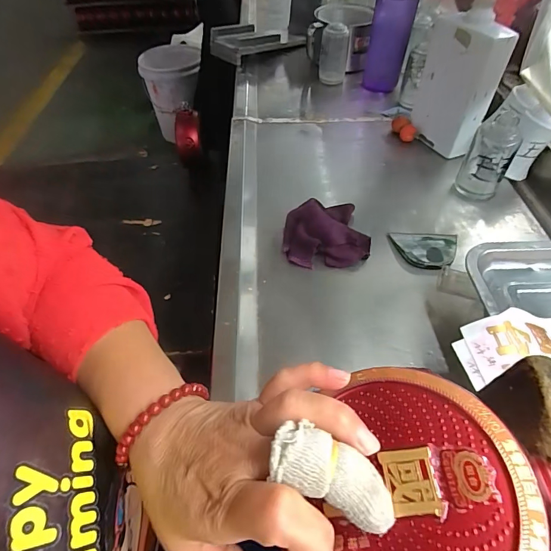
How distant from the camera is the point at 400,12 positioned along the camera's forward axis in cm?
67.9

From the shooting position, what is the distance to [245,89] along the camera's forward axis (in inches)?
33.20

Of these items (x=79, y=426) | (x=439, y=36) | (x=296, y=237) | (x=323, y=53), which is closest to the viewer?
(x=79, y=426)

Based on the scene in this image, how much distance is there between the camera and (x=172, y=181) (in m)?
0.978

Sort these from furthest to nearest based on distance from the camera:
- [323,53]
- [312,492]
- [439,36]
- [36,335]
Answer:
[323,53], [439,36], [36,335], [312,492]

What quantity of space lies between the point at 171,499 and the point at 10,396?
0.102m

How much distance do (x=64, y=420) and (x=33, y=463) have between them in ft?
0.102

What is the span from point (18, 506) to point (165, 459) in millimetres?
69

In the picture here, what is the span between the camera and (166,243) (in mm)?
810

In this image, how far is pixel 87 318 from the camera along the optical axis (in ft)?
0.932

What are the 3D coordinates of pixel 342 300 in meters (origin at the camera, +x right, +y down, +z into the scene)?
(0.078, 0.029, 0.438)

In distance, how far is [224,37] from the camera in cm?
84.2

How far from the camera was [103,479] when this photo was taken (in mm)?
230

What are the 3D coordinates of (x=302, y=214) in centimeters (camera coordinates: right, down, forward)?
(3.3, -7.6, 47.3)

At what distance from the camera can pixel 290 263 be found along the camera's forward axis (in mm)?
456

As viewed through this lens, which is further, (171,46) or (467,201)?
(171,46)

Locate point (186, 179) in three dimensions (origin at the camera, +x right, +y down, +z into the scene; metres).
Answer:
(-0.229, -0.248, 0.976)

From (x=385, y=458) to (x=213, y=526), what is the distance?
0.093m

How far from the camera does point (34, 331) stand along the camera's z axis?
288mm

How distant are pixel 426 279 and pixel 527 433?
245 millimetres

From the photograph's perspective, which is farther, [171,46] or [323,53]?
[171,46]

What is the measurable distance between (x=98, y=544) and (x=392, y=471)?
165 millimetres

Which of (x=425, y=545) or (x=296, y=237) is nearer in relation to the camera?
(x=425, y=545)
